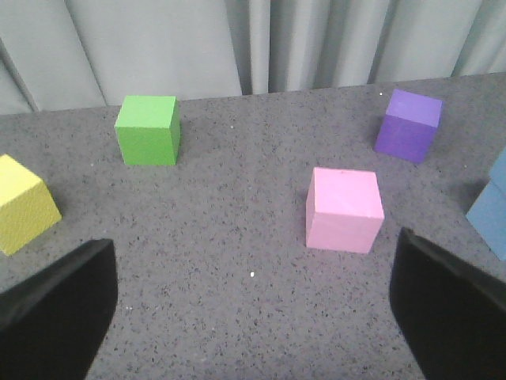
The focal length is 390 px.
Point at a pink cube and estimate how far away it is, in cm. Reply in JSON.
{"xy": [345, 215], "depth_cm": 35.0}
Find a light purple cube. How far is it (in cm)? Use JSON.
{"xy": [406, 134], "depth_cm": 46.6}
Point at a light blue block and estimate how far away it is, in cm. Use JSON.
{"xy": [485, 215], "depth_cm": 39.8}
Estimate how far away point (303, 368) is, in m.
0.31
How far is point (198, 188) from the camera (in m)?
0.45
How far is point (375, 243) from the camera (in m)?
0.40
